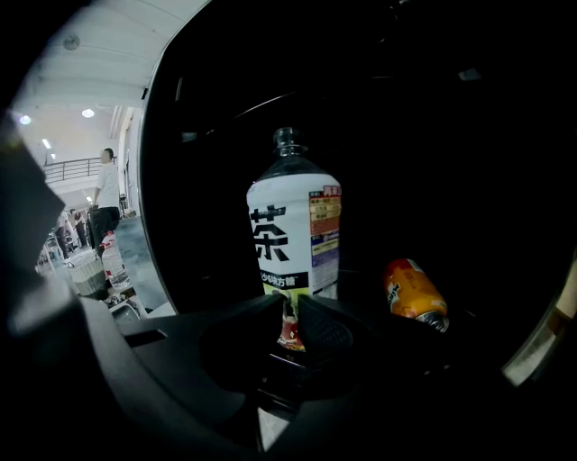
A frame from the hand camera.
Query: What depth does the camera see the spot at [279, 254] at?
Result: The camera is 4.1 inches from the spot at [279, 254].
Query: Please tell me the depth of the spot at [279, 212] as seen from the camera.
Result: Estimated at 3.9 inches.
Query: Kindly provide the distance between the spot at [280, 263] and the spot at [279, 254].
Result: 0.3 inches or so.
